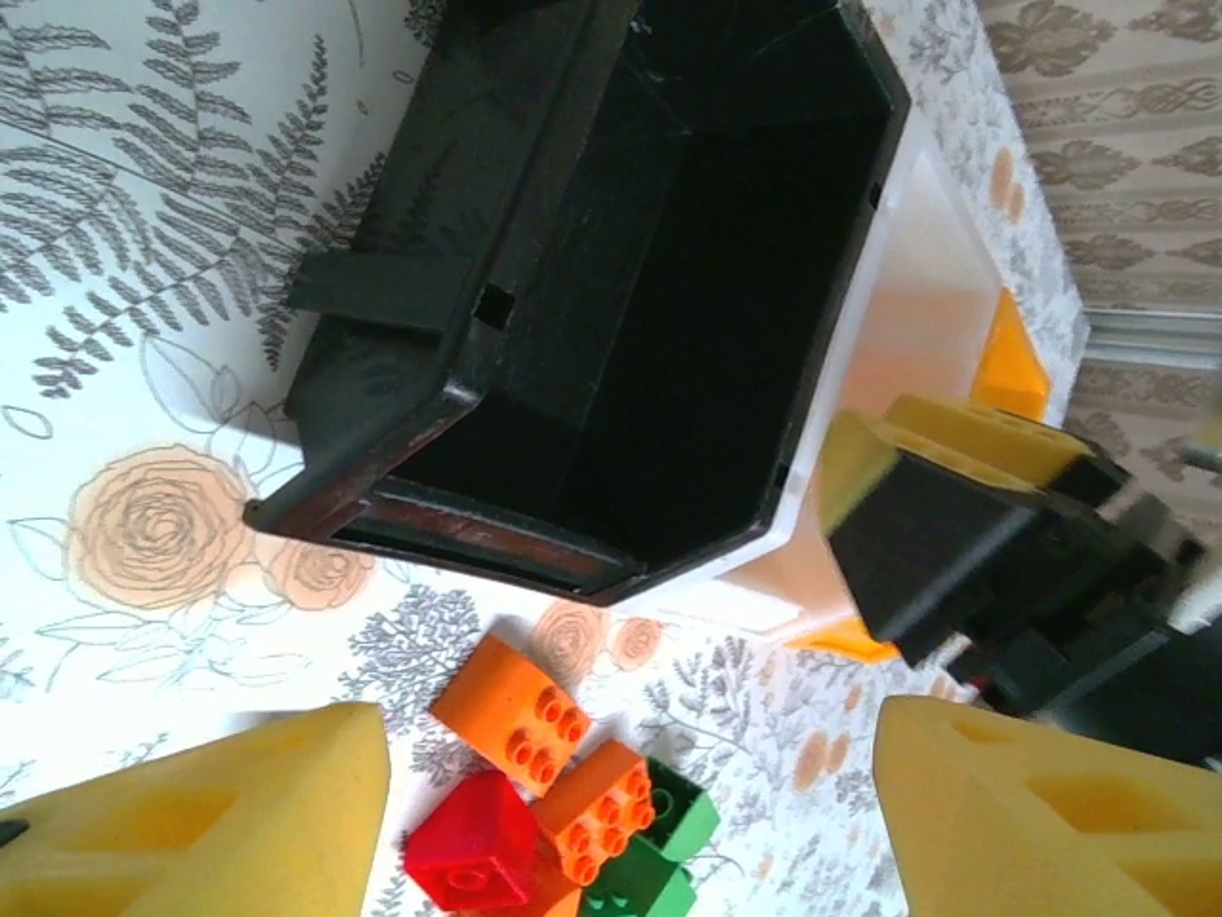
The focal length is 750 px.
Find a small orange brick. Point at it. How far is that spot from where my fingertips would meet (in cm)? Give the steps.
Where the fingertips would meet: pixel (631, 732), depth ≈ 9.4 cm
Small orange brick: pixel (503, 705), depth ≈ 23.9 cm
Forward = object depth - fingertip depth = 23.9 - 9.4 = 14.5 cm
Right of the fingertips ≈ -3.9 cm
Down from the fingertips ≈ 4.5 cm
Total distance = sqrt(forward^2 + right^2 + down^2) = sqrt(14.5^2 + (-3.9)^2 + 4.5^2) = 15.7 cm
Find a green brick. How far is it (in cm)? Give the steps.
Pixel: (684, 822)
Opposite edges: (651, 844), (690, 781)
Size in the image = sqrt((690 - 651)^2 + (844 - 781)^2) = 74 px
Physical size ≈ 3.0 cm
Distance from the camera = focal length * physical size / size in the image = 750 * 3.0 / 74 = 30.4 cm
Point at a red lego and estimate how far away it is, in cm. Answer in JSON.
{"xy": [472, 854], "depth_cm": 23.1}
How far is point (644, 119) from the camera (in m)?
0.25
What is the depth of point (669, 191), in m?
0.26
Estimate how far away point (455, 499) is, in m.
0.17
